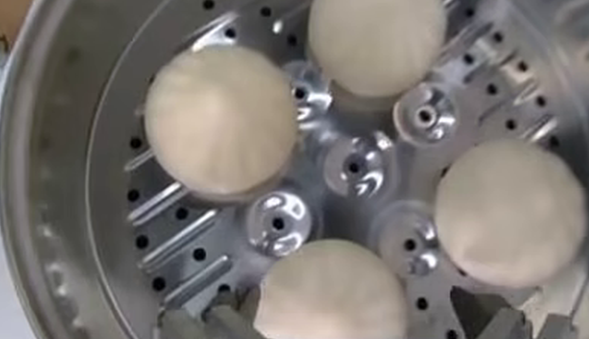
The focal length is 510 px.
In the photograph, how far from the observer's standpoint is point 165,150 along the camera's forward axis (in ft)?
0.80

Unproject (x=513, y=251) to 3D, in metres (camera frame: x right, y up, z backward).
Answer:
(0.103, -0.038, -0.228)

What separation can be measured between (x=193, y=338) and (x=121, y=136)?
0.15 meters

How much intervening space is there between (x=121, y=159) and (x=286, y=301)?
11.4 centimetres

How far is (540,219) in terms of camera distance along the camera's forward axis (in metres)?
0.22

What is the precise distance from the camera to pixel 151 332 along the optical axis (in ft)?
0.83

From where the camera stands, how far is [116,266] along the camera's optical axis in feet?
0.85

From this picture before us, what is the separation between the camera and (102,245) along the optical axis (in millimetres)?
258

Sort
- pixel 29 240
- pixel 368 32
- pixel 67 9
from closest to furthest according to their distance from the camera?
pixel 29 240, pixel 67 9, pixel 368 32

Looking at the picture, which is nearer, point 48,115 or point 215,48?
point 48,115

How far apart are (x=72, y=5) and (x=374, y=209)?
172 millimetres

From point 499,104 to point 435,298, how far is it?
0.12 metres

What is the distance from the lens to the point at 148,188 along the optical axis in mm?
273

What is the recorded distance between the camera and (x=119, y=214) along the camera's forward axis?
268 millimetres

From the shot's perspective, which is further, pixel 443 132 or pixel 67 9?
pixel 443 132

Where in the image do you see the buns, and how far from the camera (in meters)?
[353, 295], 0.238 meters

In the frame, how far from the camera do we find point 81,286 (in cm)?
23.3

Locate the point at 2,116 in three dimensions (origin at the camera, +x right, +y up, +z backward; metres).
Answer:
(-0.112, 0.020, -0.204)
